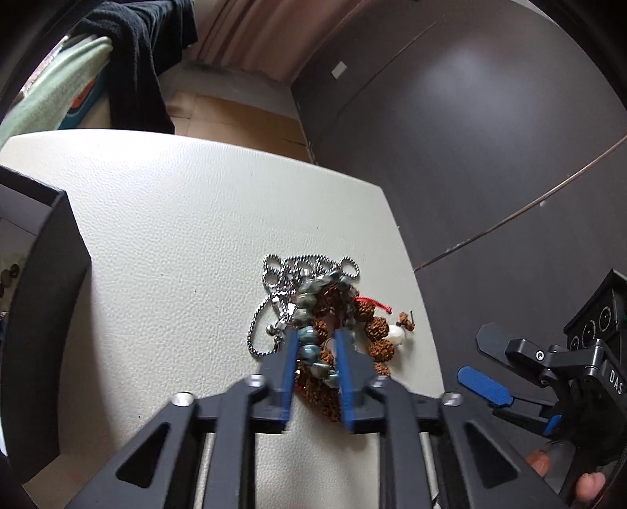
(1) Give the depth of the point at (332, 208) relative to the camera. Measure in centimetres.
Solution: 21.3 centimetres or so.
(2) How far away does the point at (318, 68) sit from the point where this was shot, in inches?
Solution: Close to 38.6 inches.
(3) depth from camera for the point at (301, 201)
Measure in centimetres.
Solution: Depth: 19.5 centimetres.
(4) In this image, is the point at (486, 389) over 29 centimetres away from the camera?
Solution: no
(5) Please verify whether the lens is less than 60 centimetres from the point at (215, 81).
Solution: no
